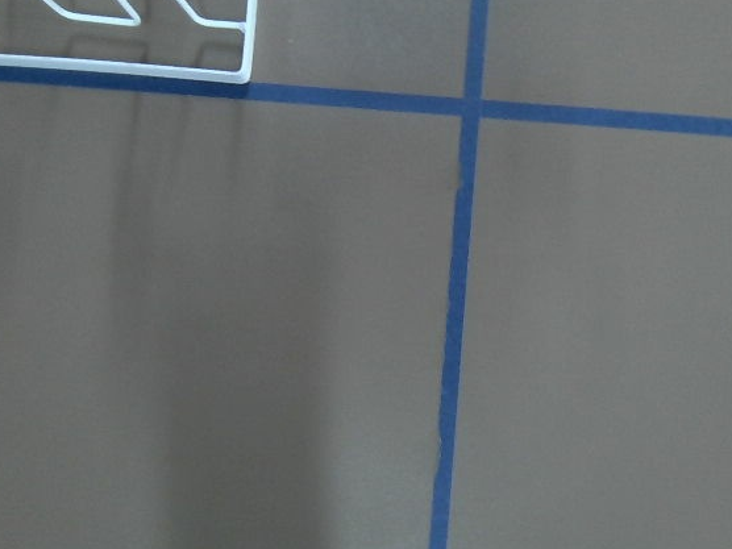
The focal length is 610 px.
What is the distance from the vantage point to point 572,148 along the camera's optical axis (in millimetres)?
335

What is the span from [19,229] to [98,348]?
0.259ft

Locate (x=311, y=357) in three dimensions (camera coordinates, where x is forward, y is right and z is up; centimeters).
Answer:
(33.8, -3.0, -4.6)

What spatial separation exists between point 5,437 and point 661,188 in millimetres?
390

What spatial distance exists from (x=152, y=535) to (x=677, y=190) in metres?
0.35

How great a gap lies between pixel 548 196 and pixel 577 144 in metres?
0.03

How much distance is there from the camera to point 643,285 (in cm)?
33.3

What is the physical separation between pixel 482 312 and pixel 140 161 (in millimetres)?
207

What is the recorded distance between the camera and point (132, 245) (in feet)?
1.12

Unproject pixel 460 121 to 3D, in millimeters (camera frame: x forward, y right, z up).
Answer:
(337, 52, 85)

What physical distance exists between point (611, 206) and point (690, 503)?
17.2cm

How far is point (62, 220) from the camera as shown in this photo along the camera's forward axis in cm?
34.3

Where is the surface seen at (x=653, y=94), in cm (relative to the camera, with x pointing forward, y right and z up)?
(33.4, 15.9, 10.0)

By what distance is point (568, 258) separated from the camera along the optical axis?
1.097 ft

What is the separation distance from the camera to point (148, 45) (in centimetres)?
34.0

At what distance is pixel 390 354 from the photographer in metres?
0.34

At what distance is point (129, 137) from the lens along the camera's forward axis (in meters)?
0.34

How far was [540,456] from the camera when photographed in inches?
13.15
